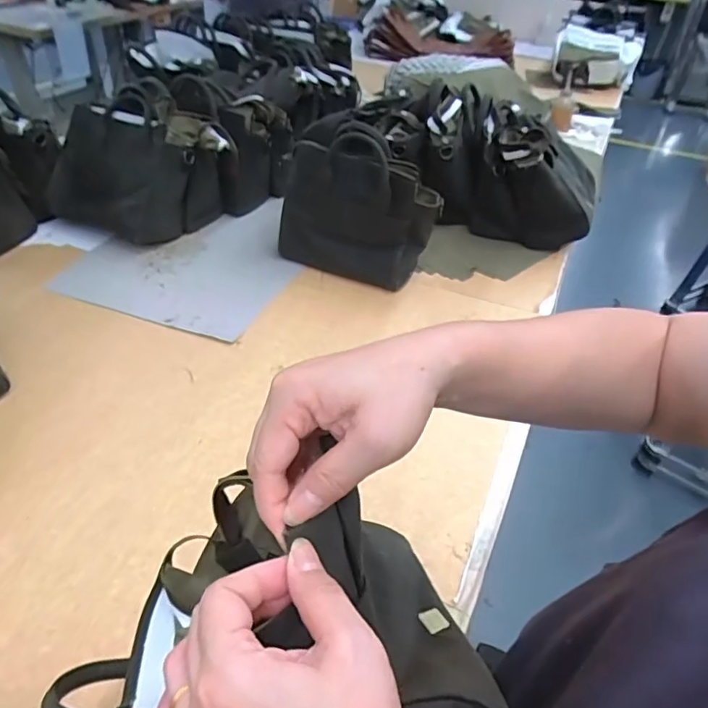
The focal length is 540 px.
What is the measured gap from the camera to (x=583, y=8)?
6.668 feet

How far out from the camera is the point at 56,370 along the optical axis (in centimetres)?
75.1

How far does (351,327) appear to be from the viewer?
85.7 centimetres

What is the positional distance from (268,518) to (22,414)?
0.574 m

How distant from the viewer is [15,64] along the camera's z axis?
229.9cm

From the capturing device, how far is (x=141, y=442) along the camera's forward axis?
67.2cm

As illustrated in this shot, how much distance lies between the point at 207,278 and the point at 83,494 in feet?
1.391

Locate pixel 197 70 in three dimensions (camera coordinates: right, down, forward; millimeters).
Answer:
(-374, -676, 1296)

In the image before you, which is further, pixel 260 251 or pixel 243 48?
pixel 243 48

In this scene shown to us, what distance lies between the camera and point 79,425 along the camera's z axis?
68.2 centimetres

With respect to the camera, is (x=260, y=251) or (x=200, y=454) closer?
(x=200, y=454)

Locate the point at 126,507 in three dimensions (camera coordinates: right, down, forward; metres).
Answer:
(-0.255, 0.172, 0.609)

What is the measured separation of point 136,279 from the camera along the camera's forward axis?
0.903m

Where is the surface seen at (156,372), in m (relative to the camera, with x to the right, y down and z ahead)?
(-0.278, 0.026, 0.763)

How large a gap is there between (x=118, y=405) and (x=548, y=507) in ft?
3.950

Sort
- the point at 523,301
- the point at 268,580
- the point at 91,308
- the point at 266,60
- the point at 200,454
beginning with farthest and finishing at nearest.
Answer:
the point at 266,60
the point at 523,301
the point at 91,308
the point at 200,454
the point at 268,580

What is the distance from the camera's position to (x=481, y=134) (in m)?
1.033

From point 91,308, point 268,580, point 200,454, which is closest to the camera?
point 268,580

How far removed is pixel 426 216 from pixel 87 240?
1.977ft

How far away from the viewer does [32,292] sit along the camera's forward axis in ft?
2.808

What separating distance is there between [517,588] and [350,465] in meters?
1.484

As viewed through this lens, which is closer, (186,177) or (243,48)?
(186,177)

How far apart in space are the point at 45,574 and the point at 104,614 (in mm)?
80
